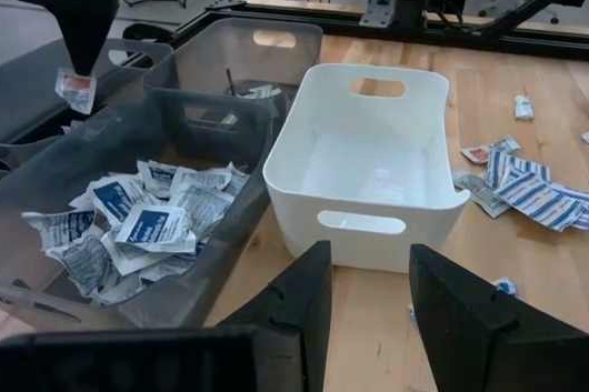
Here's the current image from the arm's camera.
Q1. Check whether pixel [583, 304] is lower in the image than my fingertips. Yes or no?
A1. Yes.

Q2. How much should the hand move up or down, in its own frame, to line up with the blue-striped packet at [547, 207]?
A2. Move 6 cm down.

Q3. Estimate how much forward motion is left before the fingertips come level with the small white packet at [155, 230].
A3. Something like 13 cm.

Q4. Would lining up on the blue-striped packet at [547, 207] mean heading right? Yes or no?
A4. Yes.

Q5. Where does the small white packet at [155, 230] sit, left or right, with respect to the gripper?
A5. Hmm, left.

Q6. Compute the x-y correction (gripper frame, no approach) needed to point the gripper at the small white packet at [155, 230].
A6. Move 14 cm left and 5 cm down.

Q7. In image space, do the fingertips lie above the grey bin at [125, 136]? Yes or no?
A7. No.

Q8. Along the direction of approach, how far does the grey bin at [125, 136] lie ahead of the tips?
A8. Roughly 22 cm ahead of the tips.

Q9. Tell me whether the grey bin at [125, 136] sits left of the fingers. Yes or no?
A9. Yes.

